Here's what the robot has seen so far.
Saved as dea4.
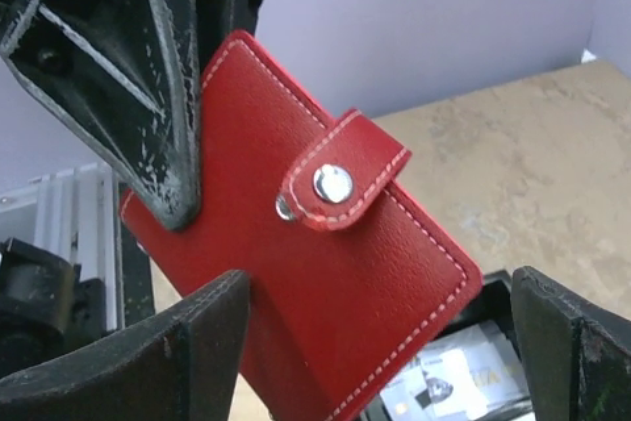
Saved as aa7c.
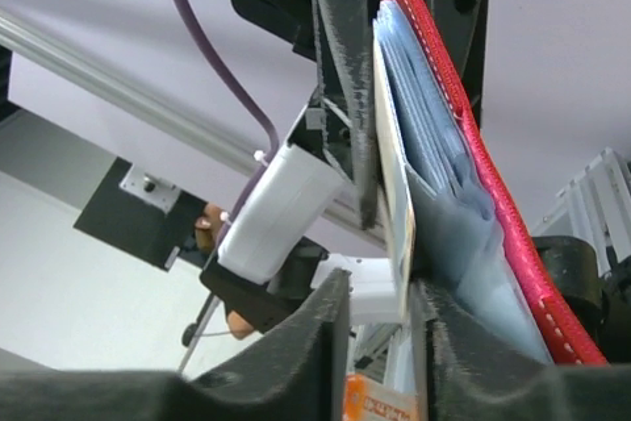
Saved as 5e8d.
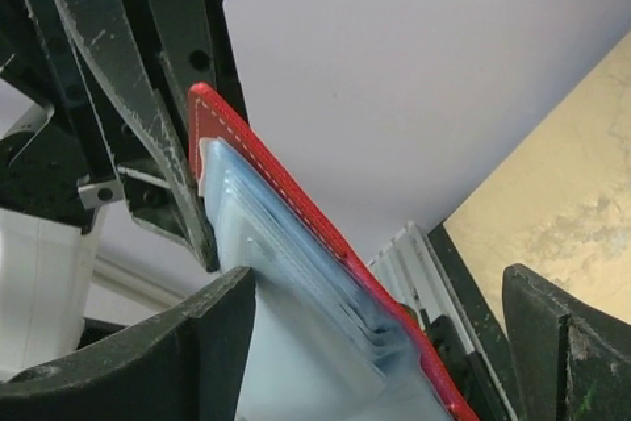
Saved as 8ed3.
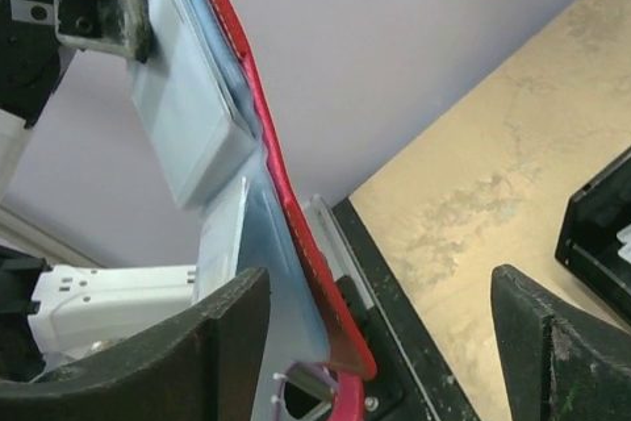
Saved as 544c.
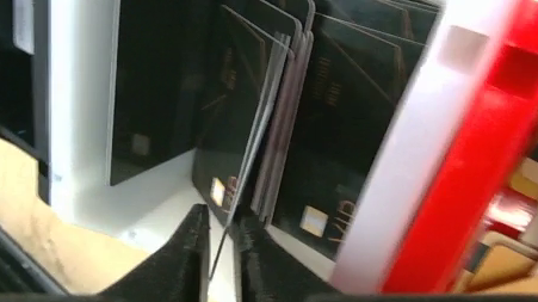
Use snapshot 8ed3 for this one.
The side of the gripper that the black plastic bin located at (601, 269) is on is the right.
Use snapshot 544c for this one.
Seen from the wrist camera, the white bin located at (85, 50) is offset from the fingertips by 44 mm left.
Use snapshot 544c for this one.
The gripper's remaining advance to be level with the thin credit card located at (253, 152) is 36 mm.
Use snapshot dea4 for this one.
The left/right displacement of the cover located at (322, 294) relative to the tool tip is 15 mm left.
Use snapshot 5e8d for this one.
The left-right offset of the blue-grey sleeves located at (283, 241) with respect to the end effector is 24 mm left.
